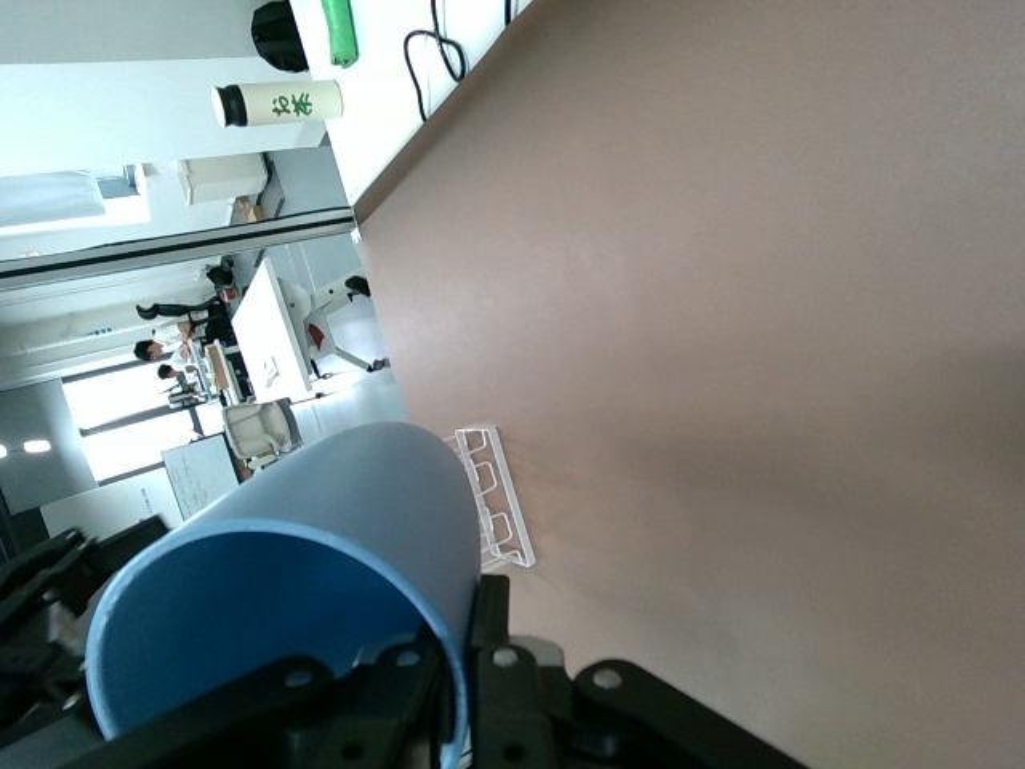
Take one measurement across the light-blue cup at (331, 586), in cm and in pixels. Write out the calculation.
Physical size ≈ 7.2 cm
Edges: (121, 570), (471, 598)
Apparent size = √((471 − 121)² + (598 − 570)²) = 351 px
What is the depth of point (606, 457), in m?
0.733
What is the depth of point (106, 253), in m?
1.053
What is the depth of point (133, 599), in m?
0.128
